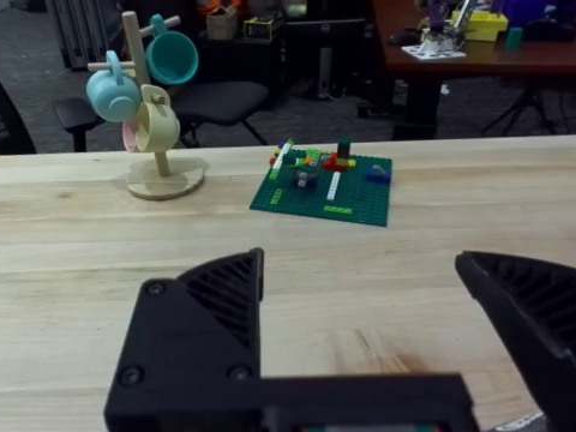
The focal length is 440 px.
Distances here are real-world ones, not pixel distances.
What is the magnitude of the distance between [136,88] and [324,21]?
287.9 cm

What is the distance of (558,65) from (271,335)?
4.620 feet

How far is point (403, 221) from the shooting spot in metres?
0.51

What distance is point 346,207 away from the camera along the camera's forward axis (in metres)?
0.52

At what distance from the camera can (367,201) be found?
0.54m

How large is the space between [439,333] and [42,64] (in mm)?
4473

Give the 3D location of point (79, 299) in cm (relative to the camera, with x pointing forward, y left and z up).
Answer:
(40.1, 19.6, -7.8)

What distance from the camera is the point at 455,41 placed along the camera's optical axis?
147.4cm

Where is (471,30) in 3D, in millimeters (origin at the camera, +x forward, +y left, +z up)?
(1563, -635, 645)

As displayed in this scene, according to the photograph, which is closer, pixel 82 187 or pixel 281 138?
pixel 82 187

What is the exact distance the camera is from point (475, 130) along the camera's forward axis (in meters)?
2.79

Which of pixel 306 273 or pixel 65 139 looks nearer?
pixel 306 273

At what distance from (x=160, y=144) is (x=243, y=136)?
7.421 ft

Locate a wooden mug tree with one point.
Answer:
[153, 102]

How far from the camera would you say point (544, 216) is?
0.51m

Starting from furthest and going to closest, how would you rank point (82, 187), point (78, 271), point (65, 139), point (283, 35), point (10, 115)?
1. point (283, 35)
2. point (65, 139)
3. point (10, 115)
4. point (82, 187)
5. point (78, 271)

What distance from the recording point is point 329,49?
308.5 centimetres

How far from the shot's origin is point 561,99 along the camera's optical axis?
9.483 ft
